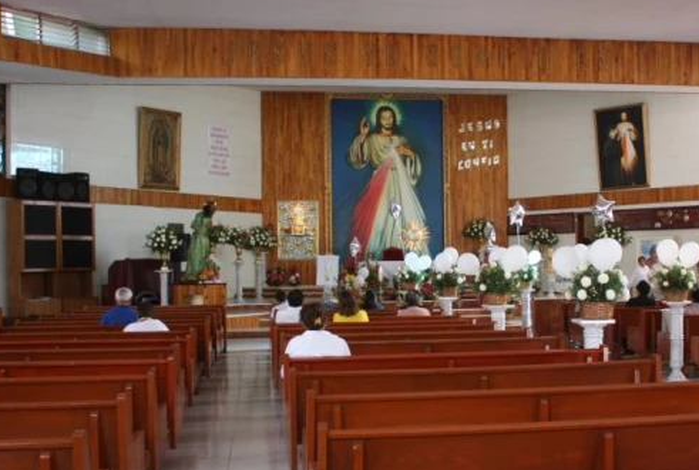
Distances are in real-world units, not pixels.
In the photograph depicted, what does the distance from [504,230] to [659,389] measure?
16.8 meters

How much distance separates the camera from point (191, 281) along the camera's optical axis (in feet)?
47.9

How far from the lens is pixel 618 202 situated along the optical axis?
18.1 metres

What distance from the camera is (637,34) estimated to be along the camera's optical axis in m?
11.3

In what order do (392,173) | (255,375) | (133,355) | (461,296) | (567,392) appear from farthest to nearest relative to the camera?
(392,173), (461,296), (255,375), (133,355), (567,392)

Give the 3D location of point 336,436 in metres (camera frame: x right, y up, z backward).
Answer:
(-0.05, -0.75, -3.15)

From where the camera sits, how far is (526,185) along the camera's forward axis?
67.2 ft

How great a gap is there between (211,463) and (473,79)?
7239 mm

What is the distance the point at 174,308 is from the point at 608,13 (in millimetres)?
6954

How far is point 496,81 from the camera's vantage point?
11.4 metres

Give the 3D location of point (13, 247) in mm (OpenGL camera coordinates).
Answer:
(-5337, -199, -13887)

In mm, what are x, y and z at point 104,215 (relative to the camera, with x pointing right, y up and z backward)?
(-4565, 354, -16220)

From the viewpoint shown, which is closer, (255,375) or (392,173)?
(255,375)

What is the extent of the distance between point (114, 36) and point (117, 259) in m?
6.04

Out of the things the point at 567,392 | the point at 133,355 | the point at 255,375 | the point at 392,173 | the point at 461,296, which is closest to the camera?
the point at 567,392

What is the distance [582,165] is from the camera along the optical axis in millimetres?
19151

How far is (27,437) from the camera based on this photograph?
3.82 meters

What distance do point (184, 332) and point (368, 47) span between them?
194 inches

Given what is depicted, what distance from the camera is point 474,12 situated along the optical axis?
33.8 ft

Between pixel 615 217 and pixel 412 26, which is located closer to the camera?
pixel 412 26

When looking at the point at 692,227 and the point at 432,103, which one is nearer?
the point at 692,227

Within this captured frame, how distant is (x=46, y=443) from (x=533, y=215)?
1796 centimetres

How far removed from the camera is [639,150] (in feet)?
58.5
